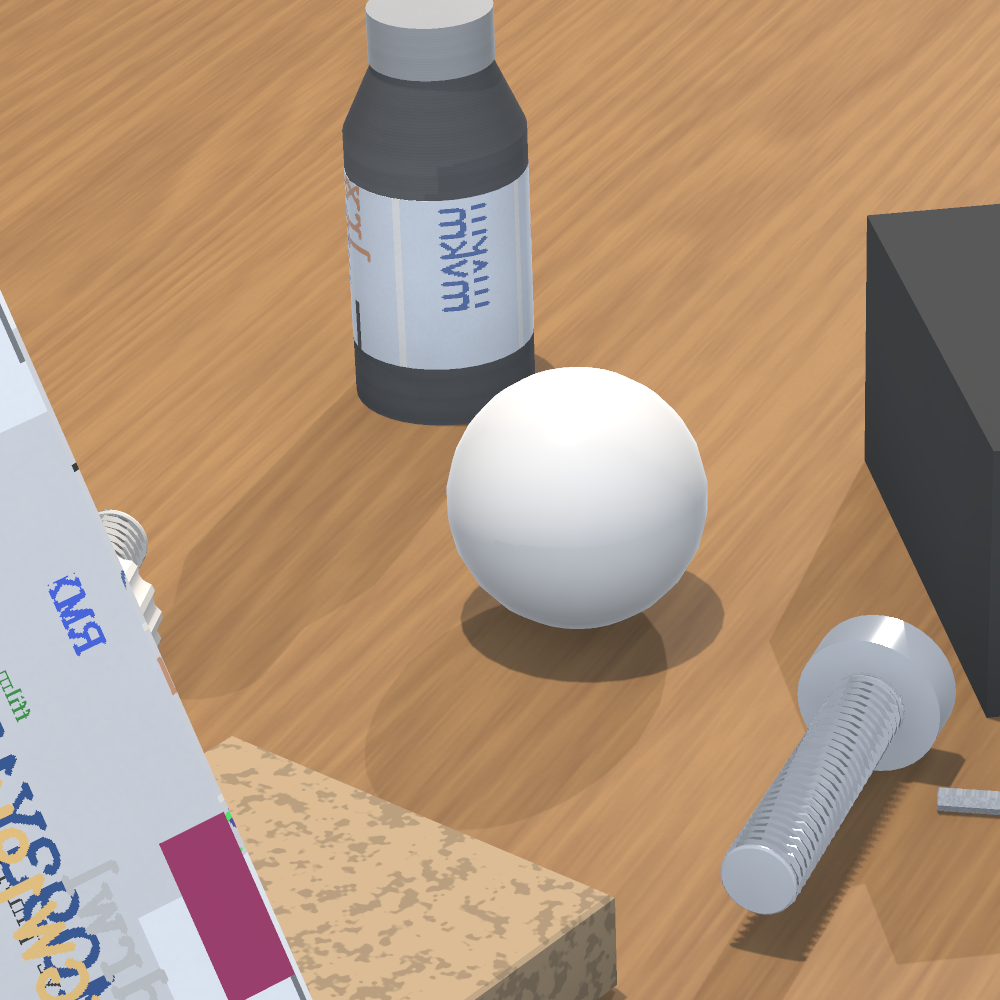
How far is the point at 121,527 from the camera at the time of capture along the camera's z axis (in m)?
0.89

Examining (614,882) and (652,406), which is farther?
(652,406)

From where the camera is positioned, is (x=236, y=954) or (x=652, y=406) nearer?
(x=236, y=954)

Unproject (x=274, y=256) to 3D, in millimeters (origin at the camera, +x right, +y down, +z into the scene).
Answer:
(-59, -64, 1071)

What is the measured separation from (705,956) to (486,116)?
251mm

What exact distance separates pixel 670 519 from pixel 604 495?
0.056 feet

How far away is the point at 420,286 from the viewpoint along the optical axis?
96.5 cm

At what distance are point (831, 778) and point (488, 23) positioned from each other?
236 millimetres

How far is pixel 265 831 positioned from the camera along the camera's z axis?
30.93 inches

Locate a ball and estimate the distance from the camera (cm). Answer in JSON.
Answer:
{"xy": [577, 497], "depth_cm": 85.8}

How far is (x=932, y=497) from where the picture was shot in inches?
34.94

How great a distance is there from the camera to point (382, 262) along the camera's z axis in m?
0.97

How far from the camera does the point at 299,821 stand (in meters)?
0.79

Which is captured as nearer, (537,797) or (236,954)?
(236,954)

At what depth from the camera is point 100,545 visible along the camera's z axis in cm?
46.5

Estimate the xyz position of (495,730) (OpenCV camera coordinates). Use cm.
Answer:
(-0.1, 4.8, 85.7)

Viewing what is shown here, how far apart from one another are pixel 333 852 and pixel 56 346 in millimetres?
283

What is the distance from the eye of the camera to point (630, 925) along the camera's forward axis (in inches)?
31.14
